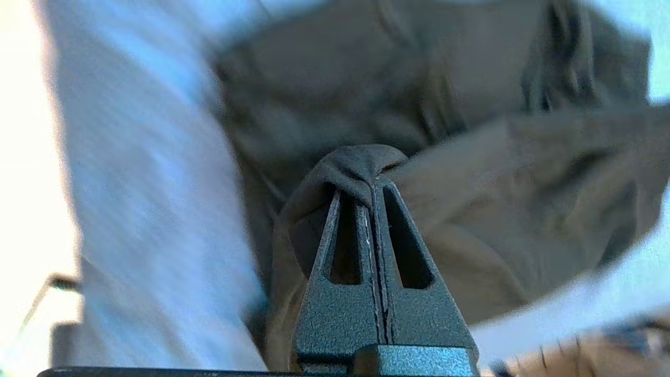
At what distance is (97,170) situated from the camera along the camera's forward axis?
0.22 meters

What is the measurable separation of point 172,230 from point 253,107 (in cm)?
9.7

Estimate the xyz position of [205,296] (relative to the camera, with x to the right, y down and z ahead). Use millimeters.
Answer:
(-88, 69, 230)

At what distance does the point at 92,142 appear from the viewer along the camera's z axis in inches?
8.49

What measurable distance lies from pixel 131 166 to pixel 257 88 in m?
0.10

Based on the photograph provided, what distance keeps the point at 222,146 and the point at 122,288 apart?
11.7cm

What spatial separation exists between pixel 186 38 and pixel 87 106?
0.07m

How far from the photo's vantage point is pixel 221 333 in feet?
0.77

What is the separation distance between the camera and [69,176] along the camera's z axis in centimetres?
22.3

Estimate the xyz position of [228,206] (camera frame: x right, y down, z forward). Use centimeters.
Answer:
(-7.3, 0.9, 23.2)

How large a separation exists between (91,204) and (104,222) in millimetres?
15

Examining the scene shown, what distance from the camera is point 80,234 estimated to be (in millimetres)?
226

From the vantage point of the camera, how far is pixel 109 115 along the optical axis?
0.21m

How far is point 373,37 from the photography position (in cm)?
24.2

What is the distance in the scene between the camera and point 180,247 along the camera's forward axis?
0.741ft

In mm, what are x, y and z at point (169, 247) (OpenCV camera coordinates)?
(-110, 36, 225)

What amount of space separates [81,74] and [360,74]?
17.6 centimetres

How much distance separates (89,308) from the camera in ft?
0.76
